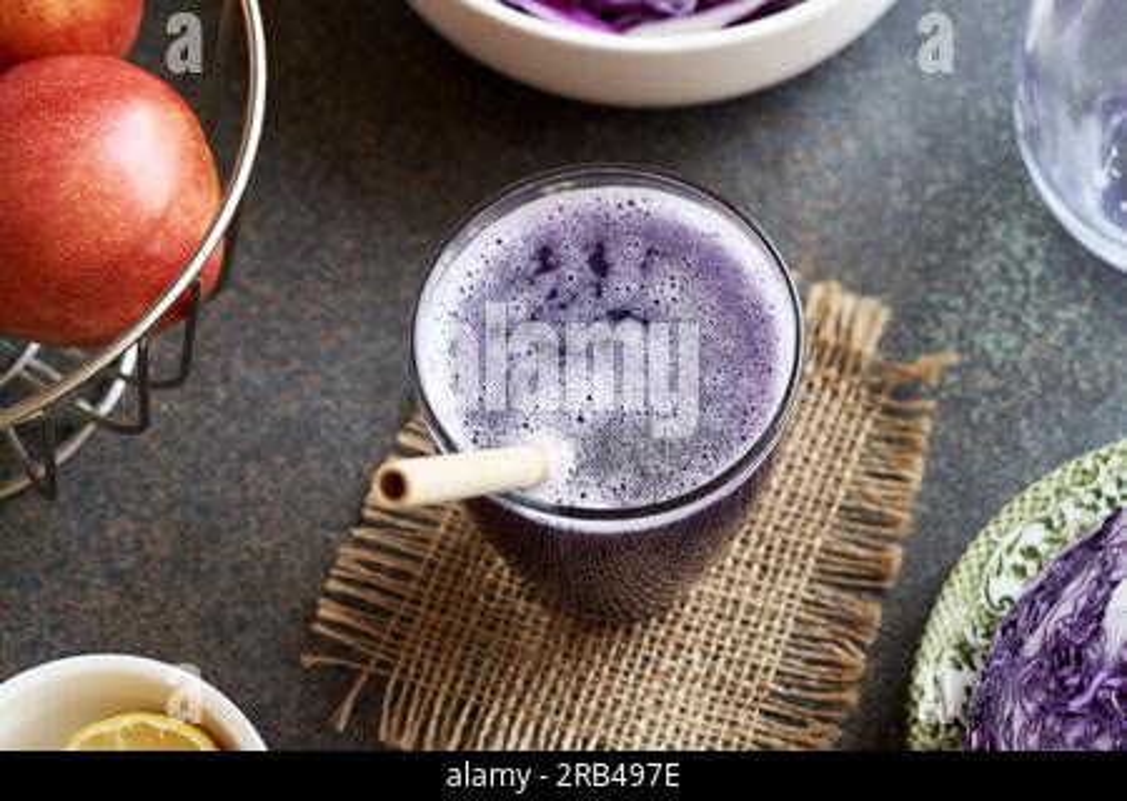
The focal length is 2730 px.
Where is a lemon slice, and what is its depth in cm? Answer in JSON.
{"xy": [141, 734], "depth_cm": 68.5}
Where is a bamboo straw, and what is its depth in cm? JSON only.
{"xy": [462, 476], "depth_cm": 61.0}
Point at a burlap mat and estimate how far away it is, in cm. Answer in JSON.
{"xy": [687, 657], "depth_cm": 74.5}
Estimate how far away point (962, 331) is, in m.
0.77
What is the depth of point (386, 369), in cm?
77.6
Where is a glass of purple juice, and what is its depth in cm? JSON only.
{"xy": [614, 376], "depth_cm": 67.1}
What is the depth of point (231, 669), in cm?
74.9
